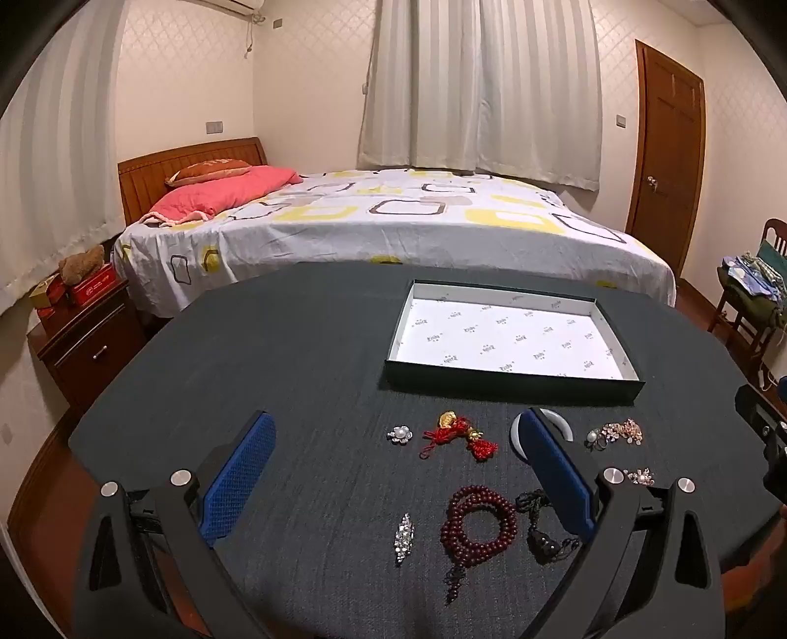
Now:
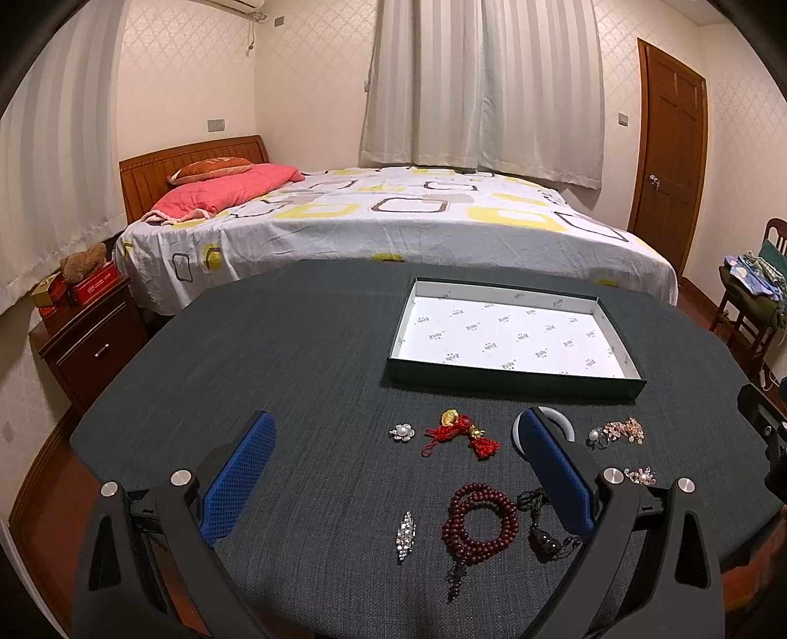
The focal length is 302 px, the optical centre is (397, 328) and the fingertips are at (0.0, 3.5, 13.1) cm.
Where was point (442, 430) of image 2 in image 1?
[440, 432]
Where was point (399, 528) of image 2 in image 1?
[397, 531]
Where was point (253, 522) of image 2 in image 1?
[251, 524]
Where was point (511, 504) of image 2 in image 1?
[509, 505]
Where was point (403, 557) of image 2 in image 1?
[401, 559]
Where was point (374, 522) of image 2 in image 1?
[372, 525]
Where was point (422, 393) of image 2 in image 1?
[420, 396]
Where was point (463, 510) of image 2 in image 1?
[461, 512]
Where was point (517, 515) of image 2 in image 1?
[515, 517]
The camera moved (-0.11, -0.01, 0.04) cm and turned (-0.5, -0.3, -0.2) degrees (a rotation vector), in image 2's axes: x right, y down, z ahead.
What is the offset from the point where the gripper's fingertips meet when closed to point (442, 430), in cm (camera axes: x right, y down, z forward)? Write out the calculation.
Same point in image 1: (440, 432)
Lens distortion: small
Corrected for the turn = (440, 432) rotated by (0.5, 0.3, 0.2) degrees = (441, 429)
Disparity in x = 441 - 442 = -1 px, too small to triangulate
Depth by eye ≈ 28.0 cm
Right of the camera ≈ 4.4 cm
Down from the camera ≈ 9.9 cm
Offset = (right, down, depth) - fingertips = (4.4, 9.9, 28.0) - (0.0, 3.5, 13.1) = (4.4, 6.4, 14.9) cm
Between the fingers? no
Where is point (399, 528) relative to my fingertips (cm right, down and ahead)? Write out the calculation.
Same point in image 1: (397, 531)
Lens distortion: too large to triangulate
Depth by eye ≈ 20.5 cm
Right of the camera ≈ 0.2 cm
Down from the camera ≈ 16.1 cm
Offset = (right, down, depth) - fingertips = (0.2, 16.1, 20.5) - (0.0, 3.5, 13.1) = (0.2, 12.6, 7.4) cm
Between the fingers? no
